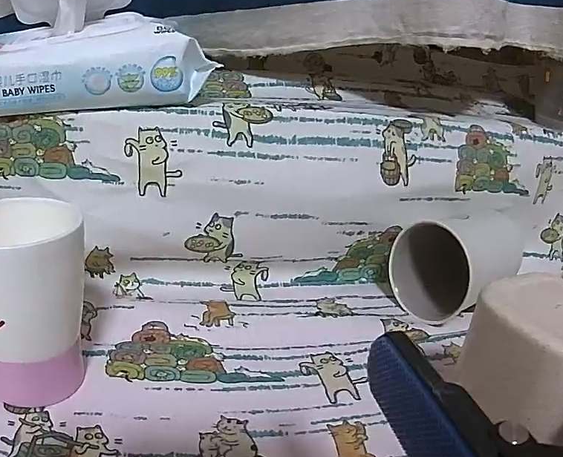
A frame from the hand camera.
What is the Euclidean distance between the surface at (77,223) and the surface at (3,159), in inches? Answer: 5.4 inches
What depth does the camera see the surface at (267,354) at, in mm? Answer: 299 millimeters
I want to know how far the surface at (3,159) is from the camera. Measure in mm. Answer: 297 millimeters
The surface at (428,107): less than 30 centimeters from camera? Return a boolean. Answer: false
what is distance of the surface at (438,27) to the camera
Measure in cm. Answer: 32.8 centimeters
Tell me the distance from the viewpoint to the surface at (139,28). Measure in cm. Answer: 30.2 centimeters
